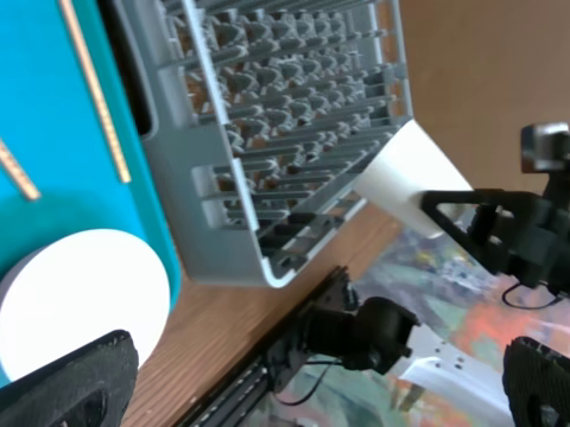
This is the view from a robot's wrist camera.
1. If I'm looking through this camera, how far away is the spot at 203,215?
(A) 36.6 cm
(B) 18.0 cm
A
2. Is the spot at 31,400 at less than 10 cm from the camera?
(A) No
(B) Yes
B
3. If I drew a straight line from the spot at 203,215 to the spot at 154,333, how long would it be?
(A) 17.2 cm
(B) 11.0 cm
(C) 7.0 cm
B
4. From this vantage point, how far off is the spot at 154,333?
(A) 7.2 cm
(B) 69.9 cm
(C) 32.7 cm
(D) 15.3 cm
C
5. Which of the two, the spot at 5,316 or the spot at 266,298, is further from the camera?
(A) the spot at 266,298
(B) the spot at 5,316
A
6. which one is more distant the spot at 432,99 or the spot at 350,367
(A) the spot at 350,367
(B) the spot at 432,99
B
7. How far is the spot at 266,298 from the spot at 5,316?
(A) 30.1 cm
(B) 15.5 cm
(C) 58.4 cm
A
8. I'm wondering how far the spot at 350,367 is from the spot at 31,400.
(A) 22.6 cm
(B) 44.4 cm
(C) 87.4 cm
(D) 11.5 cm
B
